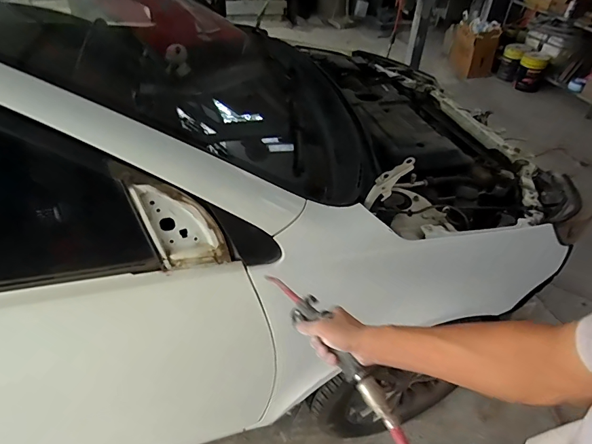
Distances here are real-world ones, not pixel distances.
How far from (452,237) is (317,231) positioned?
0.350m

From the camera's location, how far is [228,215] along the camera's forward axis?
0.701 m

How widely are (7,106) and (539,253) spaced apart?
1.173 metres

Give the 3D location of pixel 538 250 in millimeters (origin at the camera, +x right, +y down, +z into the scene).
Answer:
(648, 76, 996)

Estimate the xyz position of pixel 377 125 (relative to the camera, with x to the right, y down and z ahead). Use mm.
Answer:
(277, -328, 1289)

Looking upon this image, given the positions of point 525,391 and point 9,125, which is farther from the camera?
point 9,125

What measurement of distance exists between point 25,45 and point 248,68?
93.7 cm

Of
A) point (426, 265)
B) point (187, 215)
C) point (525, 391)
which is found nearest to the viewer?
point (525, 391)

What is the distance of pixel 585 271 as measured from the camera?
5.530 ft

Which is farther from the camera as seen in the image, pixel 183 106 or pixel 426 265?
pixel 183 106

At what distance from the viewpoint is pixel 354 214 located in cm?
80.1

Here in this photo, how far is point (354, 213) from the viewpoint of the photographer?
80.2cm

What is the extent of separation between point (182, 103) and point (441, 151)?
2.610 feet

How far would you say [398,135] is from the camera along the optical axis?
1.253m

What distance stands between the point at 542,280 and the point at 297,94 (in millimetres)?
873

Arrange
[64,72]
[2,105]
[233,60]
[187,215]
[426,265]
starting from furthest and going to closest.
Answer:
[64,72], [233,60], [426,265], [187,215], [2,105]

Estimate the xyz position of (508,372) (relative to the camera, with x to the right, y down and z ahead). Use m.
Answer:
(0.239, 0.169, 0.422)

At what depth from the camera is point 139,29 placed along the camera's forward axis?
64.98 inches

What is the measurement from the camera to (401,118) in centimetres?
133.7

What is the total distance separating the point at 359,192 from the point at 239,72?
74.2 centimetres

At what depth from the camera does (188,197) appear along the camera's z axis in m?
0.681

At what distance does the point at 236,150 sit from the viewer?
4.611ft
